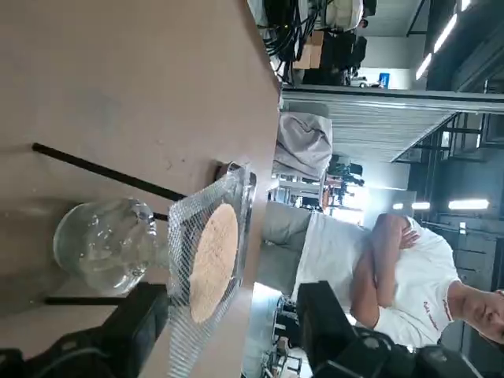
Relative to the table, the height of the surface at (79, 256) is 32 mm.
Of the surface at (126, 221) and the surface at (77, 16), the surface at (77, 16) is lower.
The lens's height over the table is 204 mm.
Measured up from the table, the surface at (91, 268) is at 43 mm.
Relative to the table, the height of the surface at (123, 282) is 59 mm.
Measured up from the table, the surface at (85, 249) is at 36 mm.
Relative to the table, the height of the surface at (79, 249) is 31 mm.
